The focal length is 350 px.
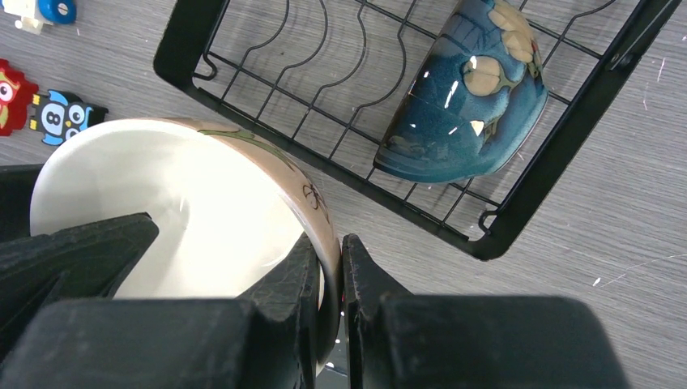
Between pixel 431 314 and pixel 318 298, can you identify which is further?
pixel 318 298

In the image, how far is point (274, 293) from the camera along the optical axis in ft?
0.27

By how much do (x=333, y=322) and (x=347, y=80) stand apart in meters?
0.24

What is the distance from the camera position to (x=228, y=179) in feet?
0.52

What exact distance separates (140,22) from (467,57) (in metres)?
0.31

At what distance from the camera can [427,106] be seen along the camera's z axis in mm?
171

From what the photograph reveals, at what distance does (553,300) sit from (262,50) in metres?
0.32

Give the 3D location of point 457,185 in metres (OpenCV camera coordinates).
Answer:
(0.098, -0.011, 0.291)

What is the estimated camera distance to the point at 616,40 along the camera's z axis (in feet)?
0.78

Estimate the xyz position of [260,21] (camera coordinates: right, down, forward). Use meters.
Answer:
(-0.069, -0.156, 0.307)

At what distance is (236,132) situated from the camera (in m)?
0.12

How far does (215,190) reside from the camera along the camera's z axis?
6.34 inches

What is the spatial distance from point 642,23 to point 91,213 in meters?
0.32

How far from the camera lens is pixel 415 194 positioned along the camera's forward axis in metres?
0.30

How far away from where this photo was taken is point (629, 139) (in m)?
0.27

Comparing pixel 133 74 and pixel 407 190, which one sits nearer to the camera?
pixel 407 190

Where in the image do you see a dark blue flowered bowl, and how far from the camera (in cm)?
[470,97], 16.7 cm
